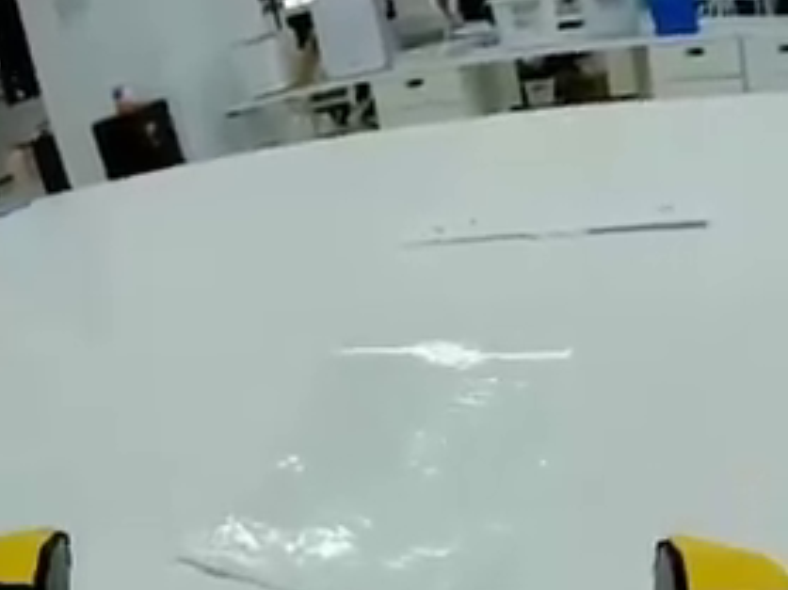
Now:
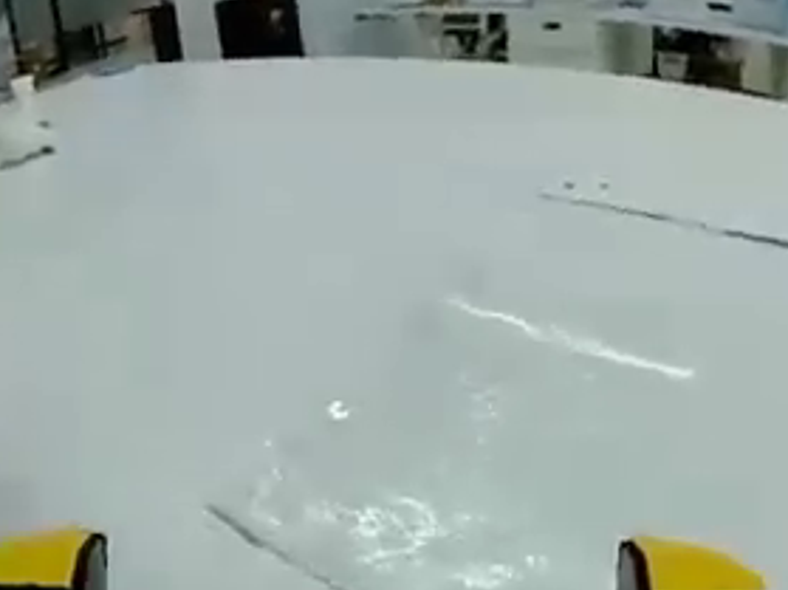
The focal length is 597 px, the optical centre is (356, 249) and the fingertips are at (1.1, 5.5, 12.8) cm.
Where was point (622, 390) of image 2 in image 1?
[530, 389]
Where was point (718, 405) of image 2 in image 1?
[613, 376]
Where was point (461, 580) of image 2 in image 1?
[412, 562]
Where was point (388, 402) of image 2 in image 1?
[318, 444]
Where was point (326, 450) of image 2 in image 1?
[272, 493]
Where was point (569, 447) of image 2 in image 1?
[485, 442]
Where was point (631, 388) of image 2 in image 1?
[537, 385]
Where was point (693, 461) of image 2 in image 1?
[600, 427]
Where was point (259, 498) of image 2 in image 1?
[222, 543]
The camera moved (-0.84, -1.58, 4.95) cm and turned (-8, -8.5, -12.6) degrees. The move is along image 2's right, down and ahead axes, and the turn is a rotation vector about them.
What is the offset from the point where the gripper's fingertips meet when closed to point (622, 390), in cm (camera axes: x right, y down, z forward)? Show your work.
Match in image 1: (530, 389)
Lens distortion: too large to triangulate
Depth by eye ≈ 29.0 cm
Right of the camera ≈ 14.2 cm
Down from the camera ≈ 7.5 cm
From the fingertips = (right, down, depth) - fingertips = (14.2, 7.5, 29.0) - (1.1, 5.5, 12.8) = (13.1, 2.0, 16.2) cm
Would closing now pinch that exact spot? no
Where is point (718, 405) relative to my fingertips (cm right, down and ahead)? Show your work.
Match in image 1: (613, 376)
Lens distortion: too large to triangulate
Depth by eye ≈ 26.8 cm
Right of the camera ≈ 19.3 cm
Down from the camera ≈ 8.3 cm
From the fingertips = (right, down, depth) - fingertips = (19.3, 8.3, 26.8) - (1.1, 5.5, 12.8) = (18.2, 2.8, 14.0) cm
Would closing now pinch that exact spot? no
